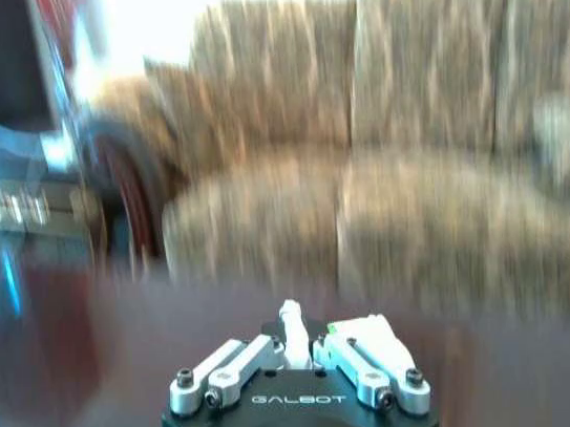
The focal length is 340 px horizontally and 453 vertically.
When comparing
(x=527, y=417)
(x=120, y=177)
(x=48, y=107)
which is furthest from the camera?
(x=48, y=107)

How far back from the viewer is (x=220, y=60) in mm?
1500

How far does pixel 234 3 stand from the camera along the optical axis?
4.852ft

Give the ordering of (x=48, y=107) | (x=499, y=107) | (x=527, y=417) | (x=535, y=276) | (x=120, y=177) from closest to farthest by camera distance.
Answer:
(x=527, y=417) < (x=535, y=276) < (x=120, y=177) < (x=499, y=107) < (x=48, y=107)

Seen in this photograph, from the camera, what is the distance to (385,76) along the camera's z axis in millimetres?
1376

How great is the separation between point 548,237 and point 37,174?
1642mm

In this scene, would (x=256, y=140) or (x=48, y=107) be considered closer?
(x=256, y=140)

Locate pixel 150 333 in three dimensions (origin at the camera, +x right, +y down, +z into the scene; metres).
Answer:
(-0.203, 0.135, 0.503)

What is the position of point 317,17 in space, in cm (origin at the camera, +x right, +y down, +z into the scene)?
(13.2, -60.5, 142.0)

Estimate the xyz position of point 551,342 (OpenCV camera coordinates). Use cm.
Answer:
(36.7, 13.3, 48.2)

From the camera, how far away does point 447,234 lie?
0.859 meters

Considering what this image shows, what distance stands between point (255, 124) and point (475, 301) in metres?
0.984

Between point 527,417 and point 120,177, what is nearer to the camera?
point 527,417

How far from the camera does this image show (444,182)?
107.2 cm

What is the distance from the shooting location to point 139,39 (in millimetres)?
1884

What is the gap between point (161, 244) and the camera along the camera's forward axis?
1105 millimetres

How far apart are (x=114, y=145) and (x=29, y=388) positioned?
0.742 m

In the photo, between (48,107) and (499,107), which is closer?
(499,107)

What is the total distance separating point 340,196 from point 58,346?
0.785 metres

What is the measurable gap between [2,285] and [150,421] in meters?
0.447

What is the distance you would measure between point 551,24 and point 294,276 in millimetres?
1143

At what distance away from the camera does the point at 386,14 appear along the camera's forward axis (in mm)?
1362

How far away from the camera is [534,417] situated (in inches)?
15.03
